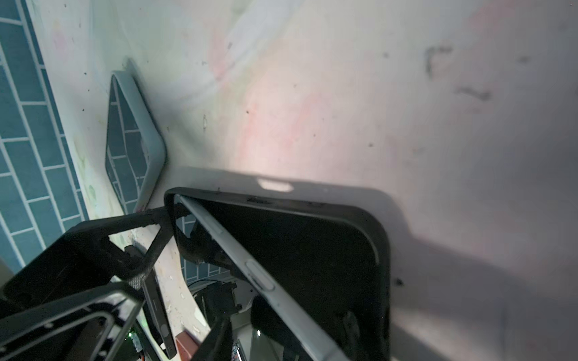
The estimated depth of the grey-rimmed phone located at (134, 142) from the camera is 0.18 m.
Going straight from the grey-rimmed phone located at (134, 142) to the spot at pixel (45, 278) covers 0.10 m.
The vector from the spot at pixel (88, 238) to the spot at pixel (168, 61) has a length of 0.12 m.
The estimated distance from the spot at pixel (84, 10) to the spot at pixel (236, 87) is 0.21 m.
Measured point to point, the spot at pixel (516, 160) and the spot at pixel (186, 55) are 0.14 m apart.
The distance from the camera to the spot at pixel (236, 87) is 0.11 m.
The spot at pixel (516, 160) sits 0.05 m from the camera.
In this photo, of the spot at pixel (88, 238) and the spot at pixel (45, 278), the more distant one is the spot at pixel (88, 238).
